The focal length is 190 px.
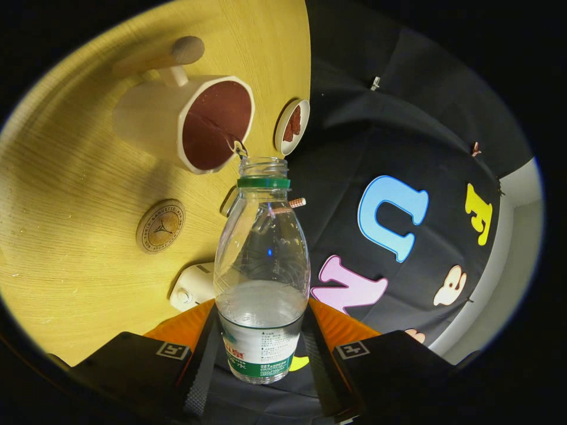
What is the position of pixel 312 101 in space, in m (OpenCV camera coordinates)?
(0.159, -0.640, 0.821)

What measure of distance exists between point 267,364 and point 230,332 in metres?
0.043

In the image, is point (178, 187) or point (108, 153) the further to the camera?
point (178, 187)

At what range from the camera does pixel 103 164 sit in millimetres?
121

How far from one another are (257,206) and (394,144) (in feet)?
2.981

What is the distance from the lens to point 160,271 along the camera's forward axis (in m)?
0.254

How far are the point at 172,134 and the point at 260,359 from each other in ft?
0.565

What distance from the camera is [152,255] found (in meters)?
0.227

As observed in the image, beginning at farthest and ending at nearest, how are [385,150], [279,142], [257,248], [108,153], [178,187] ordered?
1. [385,150]
2. [279,142]
3. [178,187]
4. [108,153]
5. [257,248]

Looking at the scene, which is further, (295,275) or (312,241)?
(312,241)

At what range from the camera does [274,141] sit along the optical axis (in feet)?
1.700

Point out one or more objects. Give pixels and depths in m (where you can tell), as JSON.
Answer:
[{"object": "wooden bench", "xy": [69, 194]}, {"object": "cup", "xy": [188, 121]}, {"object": "small dish", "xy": [292, 127], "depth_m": 0.545}, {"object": "bottle", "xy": [262, 277], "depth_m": 0.098}, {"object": "round coaster", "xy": [160, 226], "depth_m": 0.227}]

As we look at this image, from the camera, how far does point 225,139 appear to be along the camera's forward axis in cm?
14.6

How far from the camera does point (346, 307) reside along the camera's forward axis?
24.65 inches

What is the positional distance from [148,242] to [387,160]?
0.869 metres

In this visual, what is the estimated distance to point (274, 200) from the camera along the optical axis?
106mm

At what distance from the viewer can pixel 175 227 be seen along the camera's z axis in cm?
25.8

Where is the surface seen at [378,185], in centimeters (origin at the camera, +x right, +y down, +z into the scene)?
(38.3, -12.8, 70.3)
